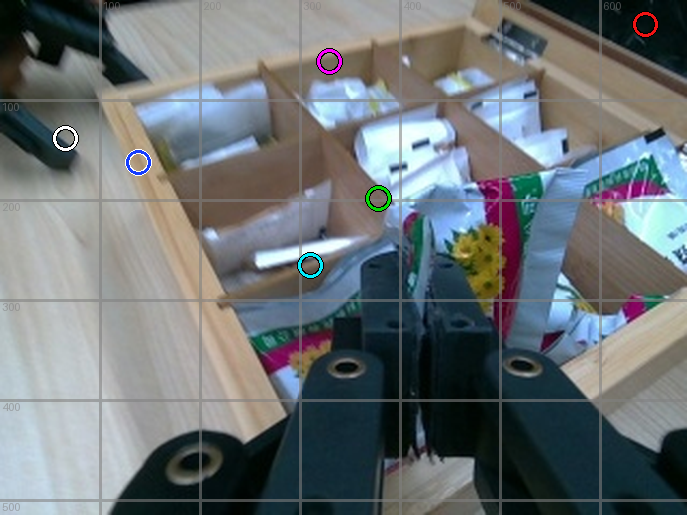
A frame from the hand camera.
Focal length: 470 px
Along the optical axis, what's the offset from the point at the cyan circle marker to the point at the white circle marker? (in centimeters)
~17.8 cm
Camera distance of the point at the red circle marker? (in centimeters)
~160.1 cm
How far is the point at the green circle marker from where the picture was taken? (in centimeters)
~18.1 cm
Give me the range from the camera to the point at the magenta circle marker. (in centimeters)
~26.4 cm
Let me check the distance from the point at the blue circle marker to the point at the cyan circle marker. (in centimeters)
~9.2 cm
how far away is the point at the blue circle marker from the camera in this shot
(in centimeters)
~19.3 cm
